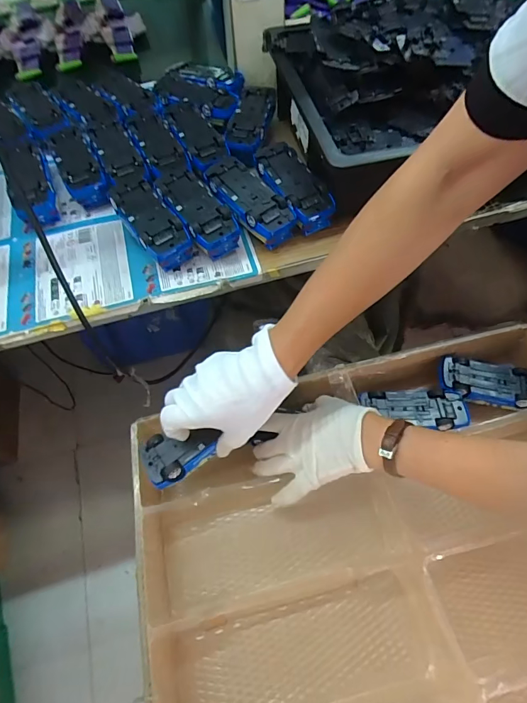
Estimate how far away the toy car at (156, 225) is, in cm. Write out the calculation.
Edge pixels: (118, 177), (183, 263)
True size ≈ 13.0 cm
Size in pixels = √((183 - 118)² + (263 - 177)²) = 108 px
Focal length ≈ 390 px
Depth = focal length · true size / size in pixels = 390 · 13.0 / 108 = 46.9 cm
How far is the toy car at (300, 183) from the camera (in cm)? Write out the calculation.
Edge pixels: (267, 145), (327, 227)
True size ≈ 12.7 cm
Size in pixels = √((327 - 267)² + (227 - 145)²) = 102 px
Depth = focal length · true size / size in pixels = 390 · 12.7 / 102 = 48.6 cm
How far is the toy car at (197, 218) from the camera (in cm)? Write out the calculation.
Edge pixels: (170, 172), (231, 252)
True size ≈ 12.2 cm
Size in pixels = √((231 - 170)² + (252 - 172)²) = 101 px
Depth = focal length · true size / size in pixels = 390 · 12.2 / 101 = 47.1 cm
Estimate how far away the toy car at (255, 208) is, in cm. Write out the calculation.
Edge pixels: (213, 164), (288, 239)
True size ≈ 13.1 cm
Size in pixels = √((288 - 213)² + (239 - 164)²) = 106 px
Depth = focal length · true size / size in pixels = 390 · 13.1 / 106 = 48.2 cm
